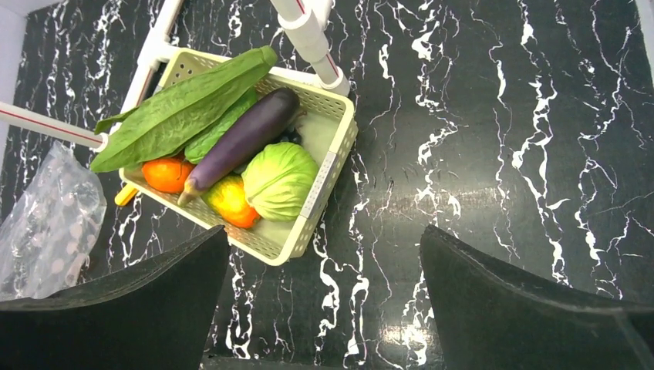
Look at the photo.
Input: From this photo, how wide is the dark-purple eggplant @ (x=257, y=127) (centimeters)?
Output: 4.3 cm
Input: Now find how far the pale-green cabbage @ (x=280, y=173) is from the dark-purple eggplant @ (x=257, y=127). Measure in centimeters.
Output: 6.7 cm
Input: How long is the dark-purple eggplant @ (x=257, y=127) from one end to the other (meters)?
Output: 0.185 m
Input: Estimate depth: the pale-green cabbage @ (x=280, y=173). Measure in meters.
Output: 0.393 m
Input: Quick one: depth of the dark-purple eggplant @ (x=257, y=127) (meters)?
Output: 0.411 m
